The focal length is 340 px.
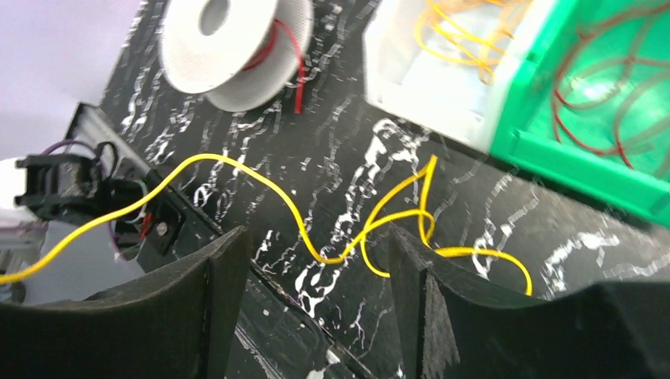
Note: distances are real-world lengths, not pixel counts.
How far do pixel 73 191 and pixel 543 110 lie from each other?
49.7 centimetres

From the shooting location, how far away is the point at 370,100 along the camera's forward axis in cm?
31.9

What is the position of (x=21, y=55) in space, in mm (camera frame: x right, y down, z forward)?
(-535, -234, 579)

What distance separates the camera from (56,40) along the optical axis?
0.600 metres

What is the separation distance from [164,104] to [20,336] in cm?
57.5

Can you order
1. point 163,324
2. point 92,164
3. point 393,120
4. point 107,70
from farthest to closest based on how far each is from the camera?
point 107,70 > point 92,164 > point 393,120 > point 163,324

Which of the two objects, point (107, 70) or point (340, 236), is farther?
point (107, 70)

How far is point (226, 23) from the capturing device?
1.279ft

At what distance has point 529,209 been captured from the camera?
0.890 ft

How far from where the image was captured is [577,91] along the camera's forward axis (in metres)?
0.262

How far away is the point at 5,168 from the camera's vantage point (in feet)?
1.269

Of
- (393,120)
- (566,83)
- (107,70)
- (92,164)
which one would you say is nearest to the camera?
(566,83)

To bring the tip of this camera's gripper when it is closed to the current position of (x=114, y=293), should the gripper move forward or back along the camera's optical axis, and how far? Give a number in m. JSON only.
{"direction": "back", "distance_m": 0.073}

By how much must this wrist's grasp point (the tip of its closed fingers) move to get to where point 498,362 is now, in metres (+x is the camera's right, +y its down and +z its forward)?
(0.035, 0.011, -0.092)

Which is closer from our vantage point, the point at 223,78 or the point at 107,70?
the point at 223,78

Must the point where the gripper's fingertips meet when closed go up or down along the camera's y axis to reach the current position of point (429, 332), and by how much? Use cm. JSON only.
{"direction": "down", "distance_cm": 1.9}

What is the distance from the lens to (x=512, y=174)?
281mm

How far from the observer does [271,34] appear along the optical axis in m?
0.439

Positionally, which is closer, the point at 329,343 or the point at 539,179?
the point at 539,179

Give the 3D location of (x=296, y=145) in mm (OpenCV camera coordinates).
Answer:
(-45, -55, 398)

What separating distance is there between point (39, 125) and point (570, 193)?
848 millimetres

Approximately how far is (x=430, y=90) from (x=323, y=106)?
0.120 metres

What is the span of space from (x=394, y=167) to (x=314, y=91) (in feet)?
0.455

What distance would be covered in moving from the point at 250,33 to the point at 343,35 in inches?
4.03

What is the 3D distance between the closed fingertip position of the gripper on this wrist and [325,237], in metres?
0.214

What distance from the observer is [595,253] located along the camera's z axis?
24.6cm

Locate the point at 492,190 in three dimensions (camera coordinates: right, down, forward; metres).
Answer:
(0.132, -0.002, 0.287)
